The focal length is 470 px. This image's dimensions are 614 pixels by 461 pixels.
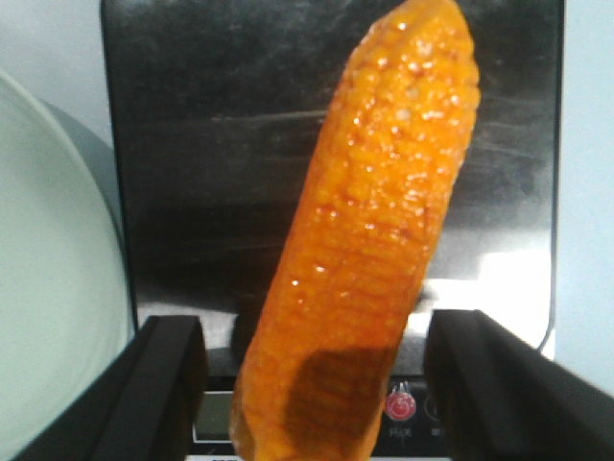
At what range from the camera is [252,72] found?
14.2cm

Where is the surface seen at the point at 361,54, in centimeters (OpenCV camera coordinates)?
(1.3, -3.9, 11.2)

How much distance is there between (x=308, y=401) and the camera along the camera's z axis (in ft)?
0.376

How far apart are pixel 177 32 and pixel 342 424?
0.119 meters

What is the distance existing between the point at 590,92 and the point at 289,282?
0.135 m

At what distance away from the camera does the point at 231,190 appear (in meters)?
0.148

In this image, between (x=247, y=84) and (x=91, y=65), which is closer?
(x=247, y=84)

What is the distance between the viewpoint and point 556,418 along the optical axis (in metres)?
0.078

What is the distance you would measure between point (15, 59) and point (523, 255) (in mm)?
194

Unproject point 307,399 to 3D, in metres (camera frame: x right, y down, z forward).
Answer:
(0.001, 0.043, 0.114)

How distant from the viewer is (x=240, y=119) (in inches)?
5.70

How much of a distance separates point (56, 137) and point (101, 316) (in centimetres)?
7.0

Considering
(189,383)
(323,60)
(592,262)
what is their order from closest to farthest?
(189,383)
(323,60)
(592,262)

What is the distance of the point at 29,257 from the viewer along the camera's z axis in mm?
191

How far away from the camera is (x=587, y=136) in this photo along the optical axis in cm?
17.3

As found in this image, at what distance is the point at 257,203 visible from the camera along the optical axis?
148mm

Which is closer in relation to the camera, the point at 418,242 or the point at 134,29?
the point at 418,242

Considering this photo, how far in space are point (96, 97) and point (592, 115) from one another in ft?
0.605

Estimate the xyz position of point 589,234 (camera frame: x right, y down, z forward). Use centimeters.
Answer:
(10.7, 0.6, 17.9)

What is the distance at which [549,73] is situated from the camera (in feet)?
0.447

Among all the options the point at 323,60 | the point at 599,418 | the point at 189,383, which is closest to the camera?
the point at 599,418

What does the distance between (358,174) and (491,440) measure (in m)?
0.058

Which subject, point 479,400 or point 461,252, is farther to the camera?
point 461,252
